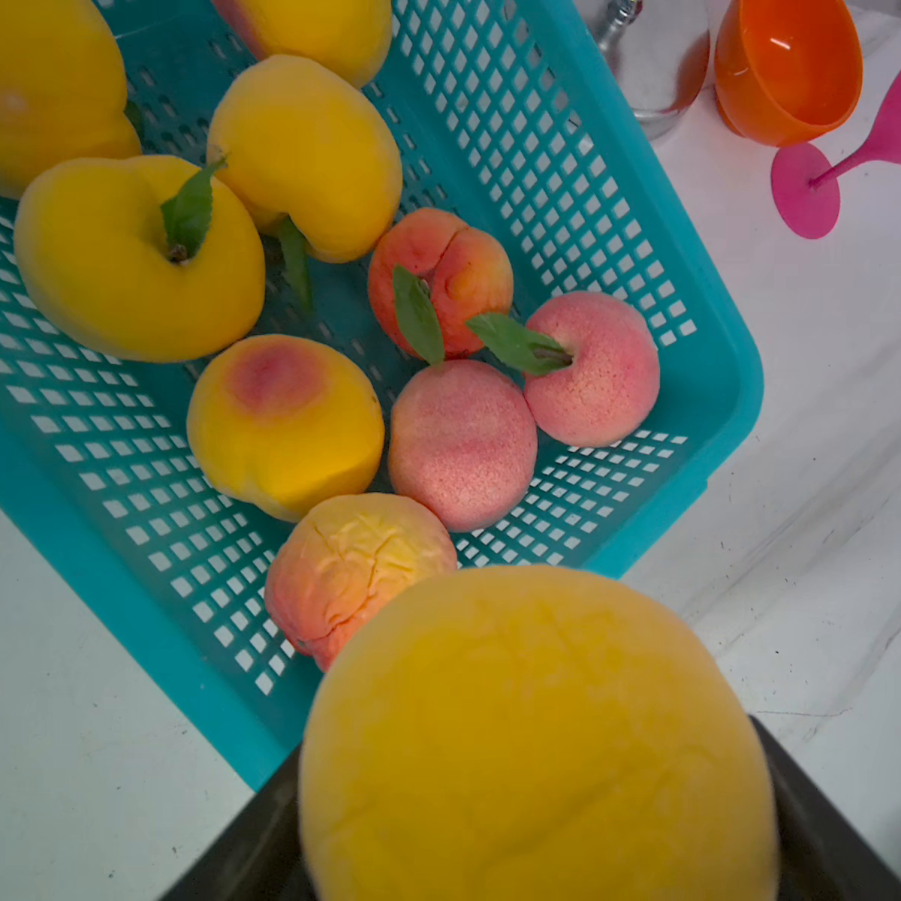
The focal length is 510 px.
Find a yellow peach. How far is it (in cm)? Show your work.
Pixel: (287, 420)
Edges: (252, 502), (324, 345)
Span in pixels = √((324 - 252)² + (502 - 345)²) = 173 px
Actual span ≈ 6.7 cm
Distance = focal length · actual span / span in pixels = 510 · 6.7 / 173 = 19.8 cm
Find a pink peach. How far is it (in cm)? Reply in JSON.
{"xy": [592, 402], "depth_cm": 23.2}
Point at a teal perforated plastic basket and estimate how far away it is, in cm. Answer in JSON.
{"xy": [492, 91], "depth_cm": 25.8}
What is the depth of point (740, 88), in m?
0.333
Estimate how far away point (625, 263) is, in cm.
26.6
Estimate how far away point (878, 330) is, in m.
0.430
